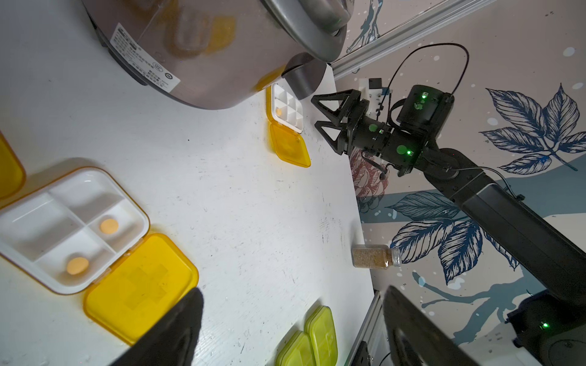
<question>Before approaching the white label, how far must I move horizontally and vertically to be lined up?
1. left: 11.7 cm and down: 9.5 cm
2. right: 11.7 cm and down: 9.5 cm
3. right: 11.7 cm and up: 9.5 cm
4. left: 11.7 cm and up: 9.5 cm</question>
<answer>4</answer>
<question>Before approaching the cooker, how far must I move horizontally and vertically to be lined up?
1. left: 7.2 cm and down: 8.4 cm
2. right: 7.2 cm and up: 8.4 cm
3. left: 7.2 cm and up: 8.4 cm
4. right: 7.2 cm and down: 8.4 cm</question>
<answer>3</answer>
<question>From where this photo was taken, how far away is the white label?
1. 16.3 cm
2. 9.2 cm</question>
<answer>1</answer>
